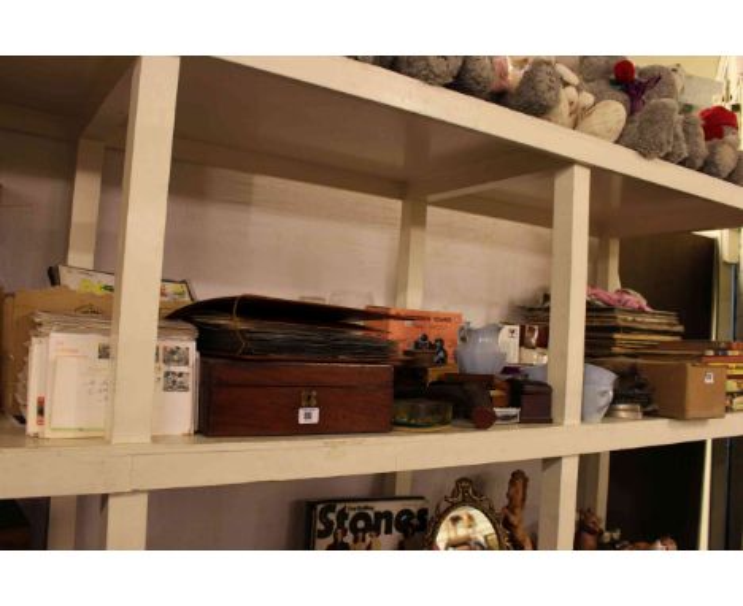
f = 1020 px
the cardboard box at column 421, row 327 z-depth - 2.38 m
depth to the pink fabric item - 2.70 m
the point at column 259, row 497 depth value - 2.47 m
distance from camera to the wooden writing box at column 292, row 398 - 1.77 m
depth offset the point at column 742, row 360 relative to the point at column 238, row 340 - 0.85 m
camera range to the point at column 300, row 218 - 2.54 m
